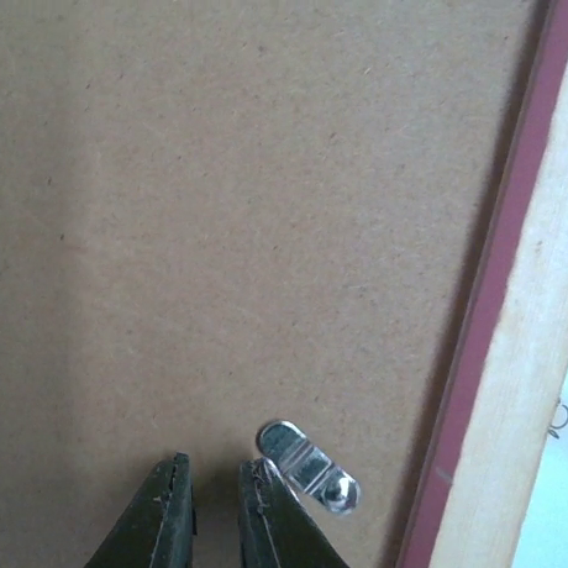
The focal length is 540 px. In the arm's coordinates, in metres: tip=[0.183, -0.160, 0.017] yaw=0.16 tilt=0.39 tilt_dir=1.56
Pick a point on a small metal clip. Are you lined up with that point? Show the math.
Small metal clip: pixel (300, 459)
Going straight down, the gripper lands at: (214, 479)
Error right in the picture ≈ 0.016 m
Error up in the picture ≈ 0.004 m
Picture right, in the arm's axes = (cos(yaw), sin(yaw)) = (cos(0.16), sin(0.16)) = (0.987, 0.159)
Picture up, in the arm's axes = (-sin(yaw), cos(yaw)) = (-0.159, 0.987)
Move = error right × picture right + error up × picture up = 0.016 × (0.987, 0.159) + 0.004 × (-0.159, 0.987) = (0.015, 0.006) m
New position = tip + move = (0.183, -0.160) + (0.015, 0.006) = (0.198, -0.154) m
Distance to move = √(0.015² + 0.006²) = 0.016 m
Lined up (within 0.02 m)? 0.016 < 0.02, so yes
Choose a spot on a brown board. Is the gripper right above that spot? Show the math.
Brown board: pixel (82, 229)
Going straight down, the gripper lands at: (214, 479)
Error right in the picture ≈ -0.023 m
Error up in the picture ≈ 0.046 m
Picture right, in the arm's axes = (cos(yaw), sin(yaw)) = (cos(0.16), sin(0.16)) = (0.987, 0.159)
Picture up, in the arm's axes = (-sin(yaw), cos(yaw)) = (-0.159, 0.987)
Move = error right × picture right + error up × picture up = -0.023 × (0.987, 0.159) + 0.046 × (-0.159, 0.987) = (-0.030, 0.042) m
New position = tip + move = (0.183, -0.160) + (-0.030, 0.042) = (0.153, -0.118) m
Distance to move = √((-0.030)² + 0.042²) = 0.052 m
Lined up (within 0.02 m)? 0.052 ≥ 0.02, so no
